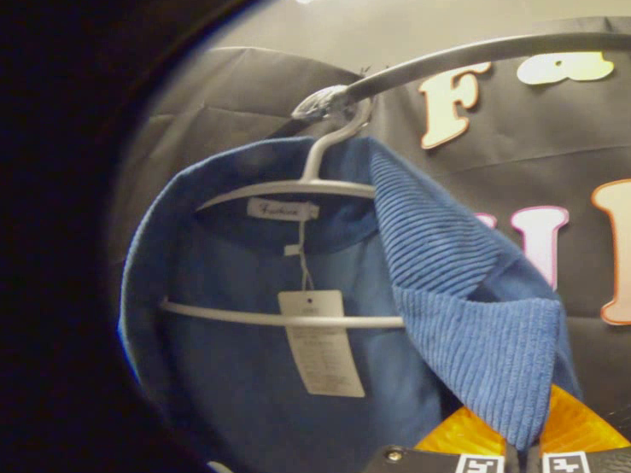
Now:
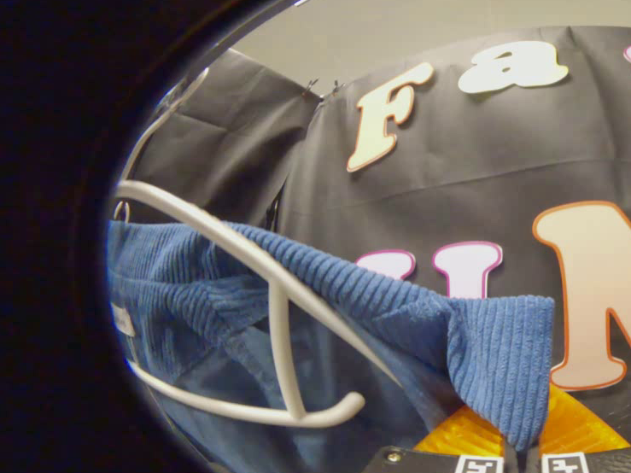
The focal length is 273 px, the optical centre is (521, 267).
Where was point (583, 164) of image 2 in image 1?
[629, 149]
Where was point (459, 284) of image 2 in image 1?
[534, 239]
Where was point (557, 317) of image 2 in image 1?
[609, 265]
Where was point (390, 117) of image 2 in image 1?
[457, 102]
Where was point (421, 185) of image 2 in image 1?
[496, 161]
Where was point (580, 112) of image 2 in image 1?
[625, 104]
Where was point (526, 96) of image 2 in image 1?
[579, 89]
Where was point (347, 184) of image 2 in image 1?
[424, 159]
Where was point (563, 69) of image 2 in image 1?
[608, 65]
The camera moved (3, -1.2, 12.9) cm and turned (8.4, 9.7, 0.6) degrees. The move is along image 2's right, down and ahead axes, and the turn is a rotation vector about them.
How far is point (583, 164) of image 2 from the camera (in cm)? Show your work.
Same point in image 1: (629, 149)
Lens distortion: too large to triangulate
Estimated depth ≈ 40.1 cm
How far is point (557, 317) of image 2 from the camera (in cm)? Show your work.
Same point in image 1: (609, 265)
Lens distortion: too large to triangulate
Estimated depth ≈ 38.2 cm
